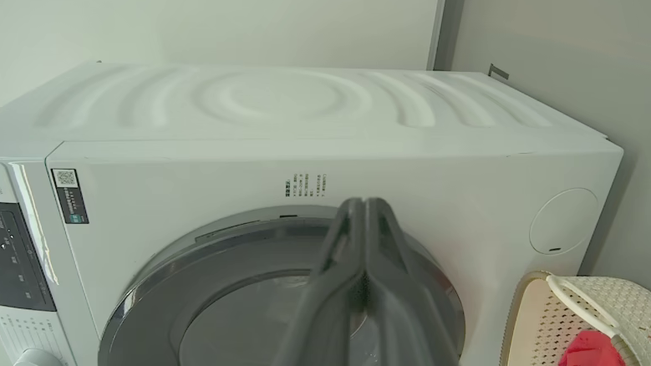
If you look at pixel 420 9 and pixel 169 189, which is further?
pixel 420 9

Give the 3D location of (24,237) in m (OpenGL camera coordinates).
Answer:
(-0.272, -0.050, -0.383)

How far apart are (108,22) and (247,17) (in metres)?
0.263

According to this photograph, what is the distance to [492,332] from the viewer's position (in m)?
0.528

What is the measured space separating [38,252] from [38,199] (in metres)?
0.057

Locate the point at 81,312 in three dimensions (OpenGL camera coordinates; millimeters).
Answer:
(-246, -131, -428)

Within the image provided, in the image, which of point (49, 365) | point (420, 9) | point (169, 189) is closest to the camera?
point (169, 189)

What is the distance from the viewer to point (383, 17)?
86.5cm

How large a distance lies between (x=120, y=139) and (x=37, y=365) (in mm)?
268

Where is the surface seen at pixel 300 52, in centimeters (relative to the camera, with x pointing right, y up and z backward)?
(-5.3, 28.0, -87.8)

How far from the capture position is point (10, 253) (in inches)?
15.38

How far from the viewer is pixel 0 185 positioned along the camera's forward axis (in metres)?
0.360

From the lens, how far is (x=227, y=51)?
857 mm

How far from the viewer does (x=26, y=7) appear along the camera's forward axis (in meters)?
0.763

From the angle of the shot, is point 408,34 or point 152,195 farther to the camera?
point 408,34

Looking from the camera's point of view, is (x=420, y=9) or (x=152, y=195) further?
(x=420, y=9)

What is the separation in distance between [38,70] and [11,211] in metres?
0.572

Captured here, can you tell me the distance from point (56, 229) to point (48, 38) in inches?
23.29

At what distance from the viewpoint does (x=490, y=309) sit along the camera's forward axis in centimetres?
50.5

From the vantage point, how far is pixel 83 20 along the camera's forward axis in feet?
2.586

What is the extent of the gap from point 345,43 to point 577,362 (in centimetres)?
70.6

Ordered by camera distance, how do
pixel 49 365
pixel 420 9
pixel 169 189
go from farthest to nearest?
1. pixel 420 9
2. pixel 49 365
3. pixel 169 189

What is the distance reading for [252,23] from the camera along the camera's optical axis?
0.838 metres
